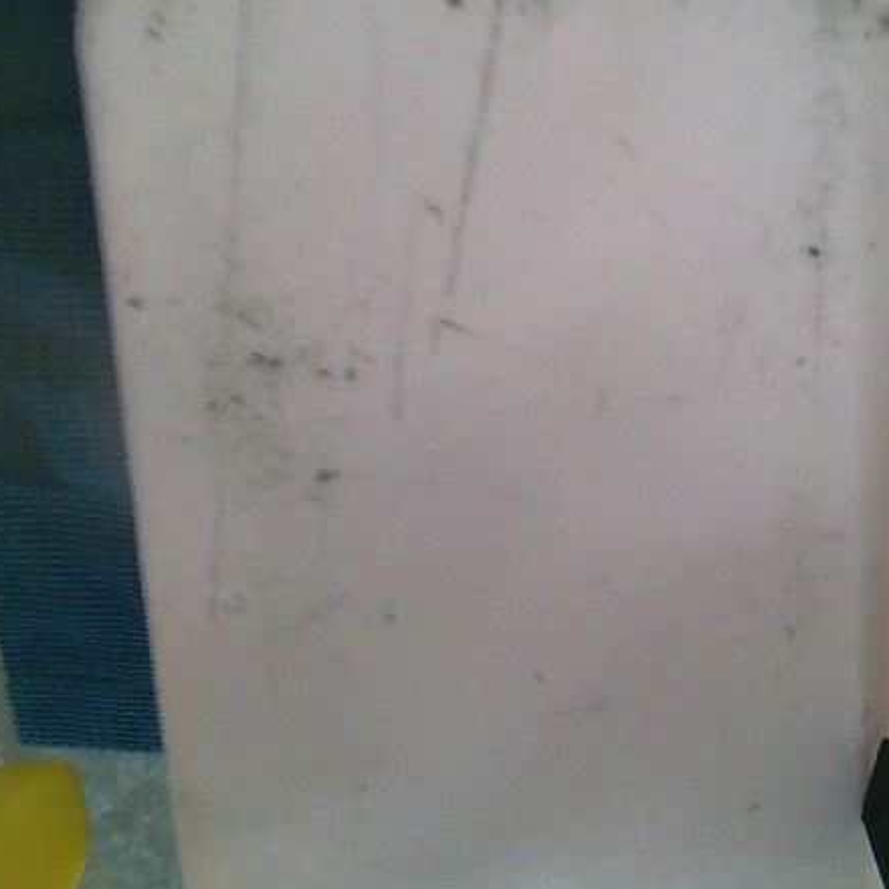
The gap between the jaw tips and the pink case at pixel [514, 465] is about 38 mm.
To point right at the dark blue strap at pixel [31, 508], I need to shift 66 mm left and 18 mm up.
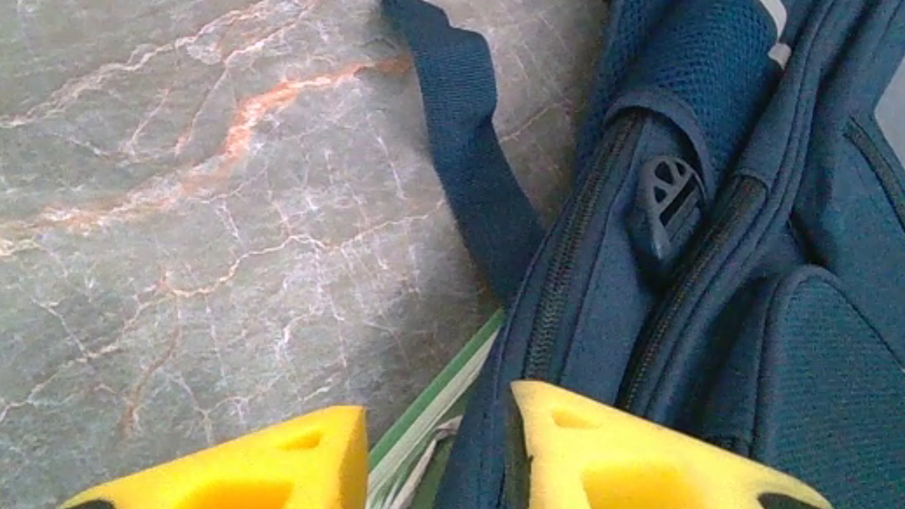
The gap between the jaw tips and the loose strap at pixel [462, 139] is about 148 mm.
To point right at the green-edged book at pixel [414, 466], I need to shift 6 mm left and 96 mm down.
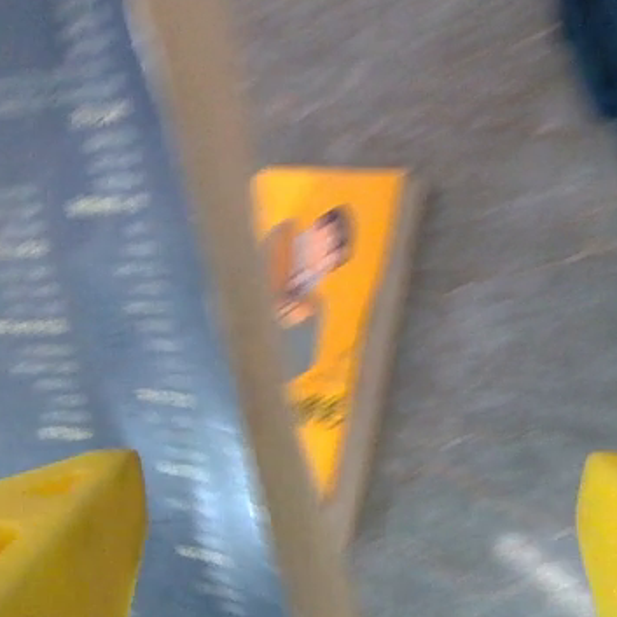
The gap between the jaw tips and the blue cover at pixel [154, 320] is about 42 mm.
